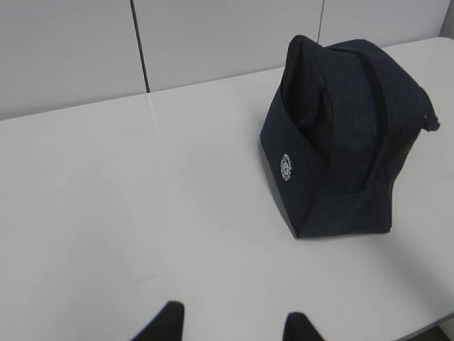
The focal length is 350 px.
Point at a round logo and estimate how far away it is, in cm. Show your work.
Location: (285, 167)
Opposite edges: (286, 153), (286, 181)
Span in pixels = 181 - 153 = 28 px
Real span: about 3.2 cm
Distance from the camera = focal length * real span / span in pixels = 350 * 3.2 / 28 = 40.0 cm
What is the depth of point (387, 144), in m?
0.315
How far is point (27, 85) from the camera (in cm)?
52.1
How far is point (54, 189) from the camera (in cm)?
44.0
